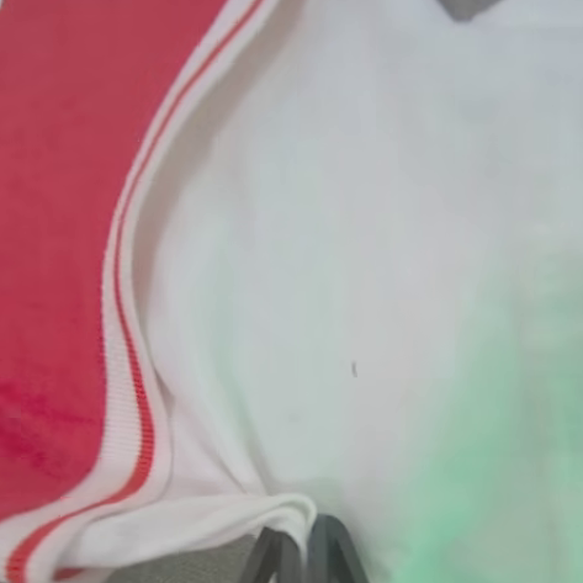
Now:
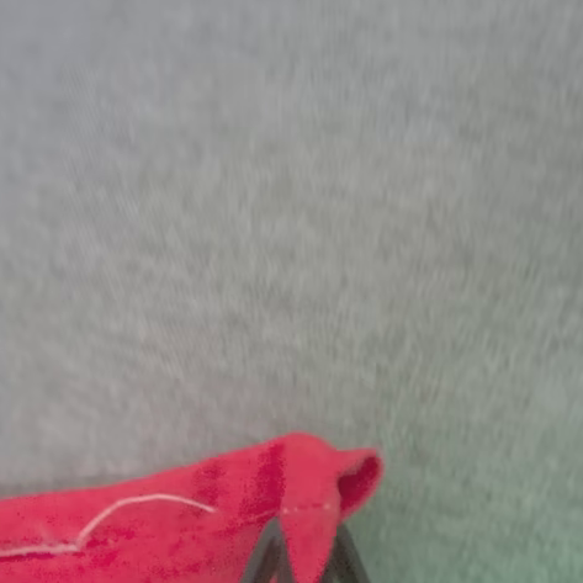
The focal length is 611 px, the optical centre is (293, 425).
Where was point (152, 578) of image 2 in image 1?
out of view
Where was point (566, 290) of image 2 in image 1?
out of view
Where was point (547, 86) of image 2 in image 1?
out of view
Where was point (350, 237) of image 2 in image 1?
out of view
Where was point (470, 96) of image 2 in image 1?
out of view
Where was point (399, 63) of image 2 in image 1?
out of view
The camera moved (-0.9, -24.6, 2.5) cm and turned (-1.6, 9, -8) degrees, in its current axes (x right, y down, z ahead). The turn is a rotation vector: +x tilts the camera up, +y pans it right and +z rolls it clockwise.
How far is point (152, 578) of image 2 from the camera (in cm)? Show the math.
In image 1: out of view, so can't triangulate
Depth ~ 12.0 cm
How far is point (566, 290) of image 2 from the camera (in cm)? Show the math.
In image 1: out of view, so can't triangulate
Depth ~ 12.9 cm
